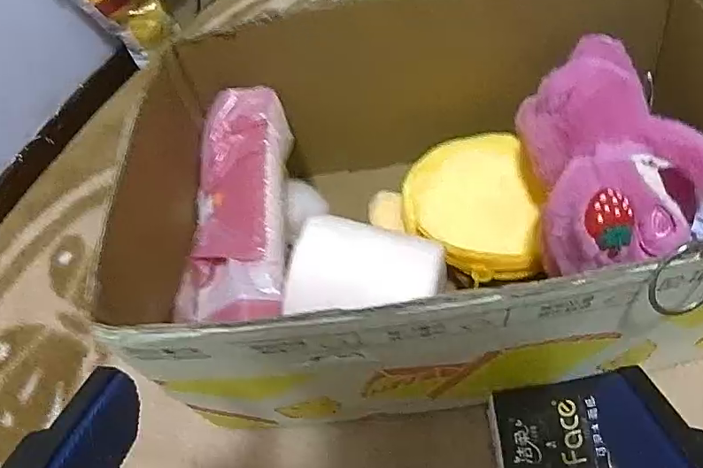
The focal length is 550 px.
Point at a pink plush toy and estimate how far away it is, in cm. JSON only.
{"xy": [616, 159], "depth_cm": 16.8}
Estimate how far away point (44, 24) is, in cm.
100.7
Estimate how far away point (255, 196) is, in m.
0.22
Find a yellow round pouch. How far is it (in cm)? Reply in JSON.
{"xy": [475, 203], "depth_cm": 23.2}
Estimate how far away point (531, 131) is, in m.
0.21
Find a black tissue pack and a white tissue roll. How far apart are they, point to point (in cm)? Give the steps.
Black tissue pack: at (554, 451), depth ≈ 18.5 cm
White tissue roll: at (364, 270), depth ≈ 18.1 cm
Gap in the image plane ≈ 10.2 cm
Depth gap = 18.5 - 18.1 = 0.4 cm
Distance = √(gap in the image plane² + depth gap²) = √(10.2² + 0.4²) = 10.2 cm
